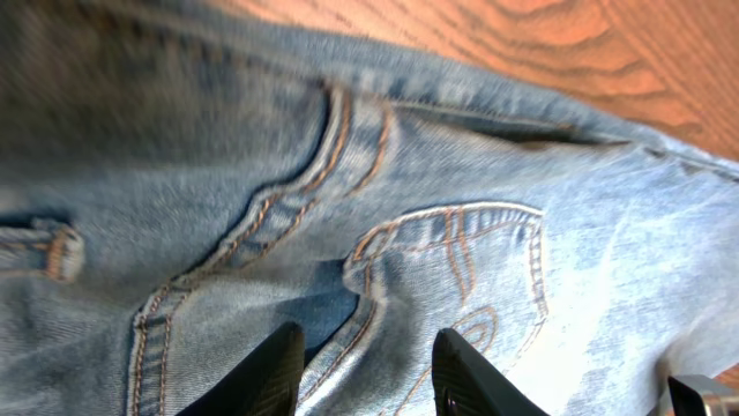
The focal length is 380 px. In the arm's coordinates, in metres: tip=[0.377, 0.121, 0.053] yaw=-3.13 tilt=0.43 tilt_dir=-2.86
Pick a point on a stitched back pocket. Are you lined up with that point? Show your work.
Stitched back pocket: at (442, 269)
Going straight down, the gripper lands at: (308, 249)
Gap right in the picture ≈ 0.064 m
Gap up in the picture ≈ -0.022 m
Picture right, in the arm's axes = (cos(yaw), sin(yaw)) = (cos(-3.13), sin(-3.13)) = (-1.000, -0.012)
Picture up, in the arm's axes = (-sin(yaw), cos(yaw)) = (0.012, -1.000)
Move = gap right × picture right + gap up × picture up = 0.064 × (-1.000, -0.012) + (-0.022) × (0.012, -1.000) = (-0.064, 0.021) m
New position = tip + move = (0.377, 0.121) + (-0.064, 0.021) = (0.313, 0.142) m
Distance to move = √((-0.064)² + 0.021²) = 0.067 m
Lined up (within 0.02 m)? 0.067 ≥ 0.02, so no
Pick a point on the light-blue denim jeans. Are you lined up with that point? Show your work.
Light-blue denim jeans: at (268, 175)
Going straight down, the gripper lands at: (308, 249)
Gap right in the picture ≈ -0.013 m
Gap up in the picture ≈ 0.031 m
Picture right, in the arm's axes = (cos(yaw), sin(yaw)) = (cos(-3.13), sin(-3.13)) = (-1.000, -0.012)
Picture up, in the arm's axes = (-sin(yaw), cos(yaw)) = (0.012, -1.000)
Move = gap right × picture right + gap up × picture up = -0.013 × (-1.000, -0.012) + 0.031 × (0.012, -1.000) = (0.013, -0.031) m
New position = tip + move = (0.377, 0.121) + (0.013, -0.031) = (0.390, 0.090) m
Distance to move = √(0.013² + (-0.031)²) = 0.034 m
Lined up (within 0.02 m)? 0.034 ≥ 0.02, so no
